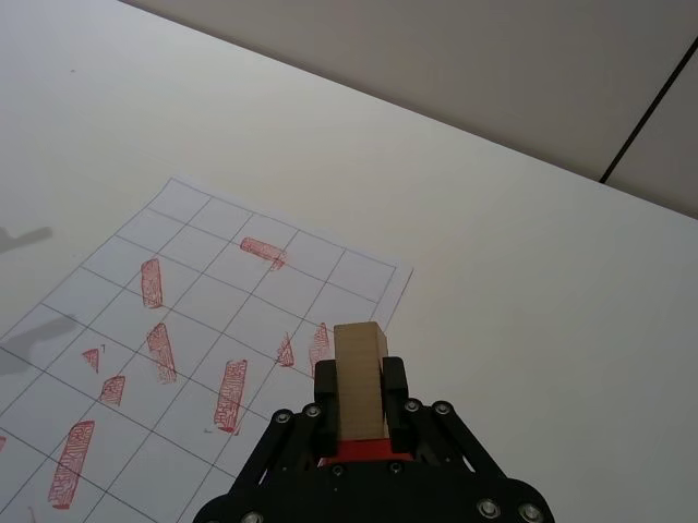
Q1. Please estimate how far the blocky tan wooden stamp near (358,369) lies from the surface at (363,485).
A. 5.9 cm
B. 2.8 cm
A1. A. 5.9 cm

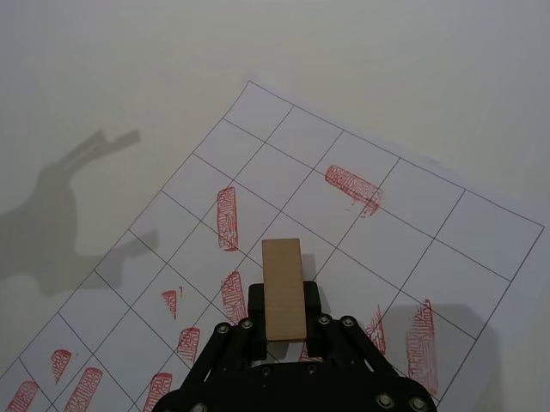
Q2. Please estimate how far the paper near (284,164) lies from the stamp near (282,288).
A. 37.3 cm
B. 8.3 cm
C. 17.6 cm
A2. B. 8.3 cm

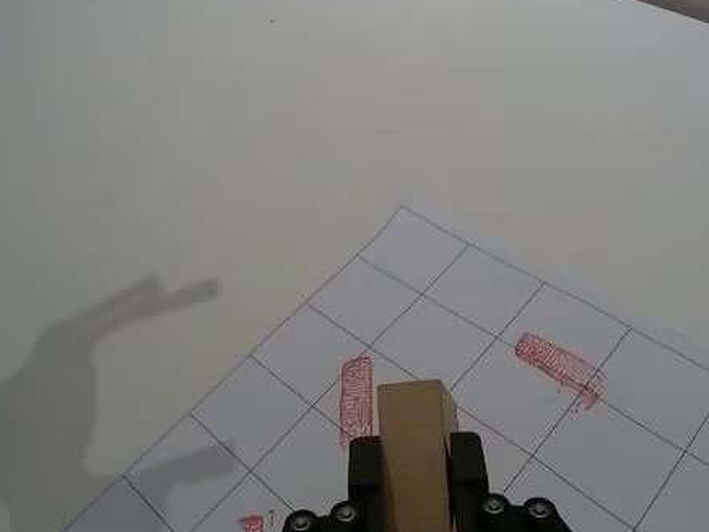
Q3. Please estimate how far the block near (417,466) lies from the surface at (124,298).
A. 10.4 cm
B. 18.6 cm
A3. B. 18.6 cm

